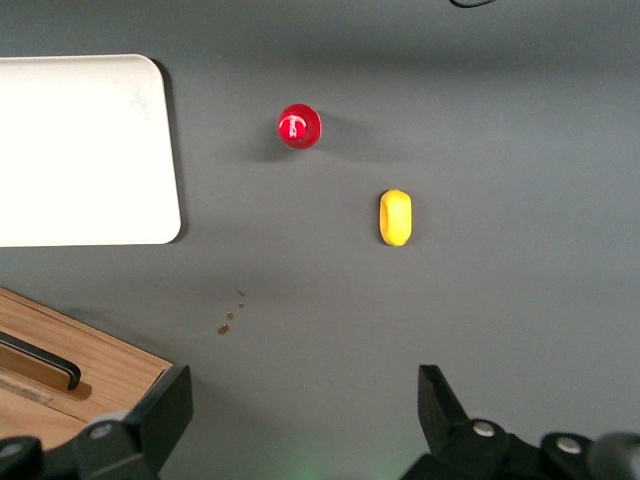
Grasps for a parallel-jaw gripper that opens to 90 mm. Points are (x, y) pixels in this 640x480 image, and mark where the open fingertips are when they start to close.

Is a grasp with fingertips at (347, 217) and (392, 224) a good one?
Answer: No

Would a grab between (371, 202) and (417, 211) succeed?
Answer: Yes

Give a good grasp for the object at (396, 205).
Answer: [[372, 217], [414, 215]]

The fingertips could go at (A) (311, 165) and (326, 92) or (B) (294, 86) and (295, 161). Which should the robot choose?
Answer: B

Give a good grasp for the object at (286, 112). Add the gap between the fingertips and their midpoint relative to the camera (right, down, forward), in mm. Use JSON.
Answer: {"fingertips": [[294, 151], [307, 99]], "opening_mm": 54, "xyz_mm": [-25, -119, 399]}

